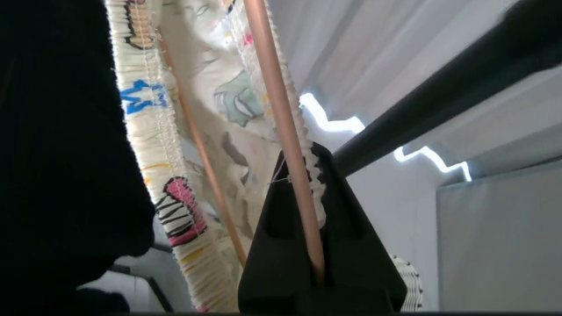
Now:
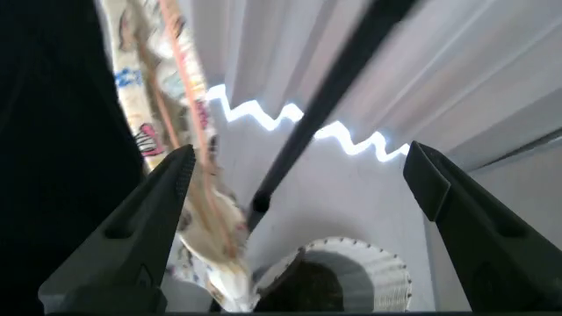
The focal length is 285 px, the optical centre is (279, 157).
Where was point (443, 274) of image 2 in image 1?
[451, 276]
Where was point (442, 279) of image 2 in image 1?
[449, 281]
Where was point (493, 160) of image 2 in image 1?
[523, 166]
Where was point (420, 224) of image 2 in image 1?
[432, 222]
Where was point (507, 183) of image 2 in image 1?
[536, 192]
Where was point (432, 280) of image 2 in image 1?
[438, 280]
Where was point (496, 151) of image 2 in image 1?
[528, 157]
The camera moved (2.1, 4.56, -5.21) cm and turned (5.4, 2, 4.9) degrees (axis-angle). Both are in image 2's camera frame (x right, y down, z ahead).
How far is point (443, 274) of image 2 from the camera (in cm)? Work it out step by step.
In image 1: (451, 276)
Lens distortion: small
Without the rotation = (451, 276) rotated by (-5.4, -2, -4.9) degrees = (455, 291)
Disparity in y = 291 − 274 = 17 px
Pixels from centre = 291 − 157 = 134 px
Depth = (focal length × move down − pixels from centre × move ahead) ÷ disparity = (285 × 4.56 − 134 × (-5.21)) ÷ 17 = (1299.6 − (-698.14)) ÷ 17 = 1997.74 ÷ 17 = 117.5 cm
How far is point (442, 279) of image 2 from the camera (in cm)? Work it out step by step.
In image 1: (449, 281)
Lens distortion: small
Without the rotation = (449, 281) rotated by (-5.4, -2, -4.9) degrees = (454, 296)
Disparity in y = 296 − 279 = 17 px
Pixels from centre = 296 − 157 = 139 px
Depth = (focal length × move down − pixels from centre × move ahead) ÷ disparity = (285 × 4.56 − 139 × (-5.21)) ÷ 17 = (1299.6 − (-724.19)) ÷ 17 = 2023.79 ÷ 17 = 119.0 cm
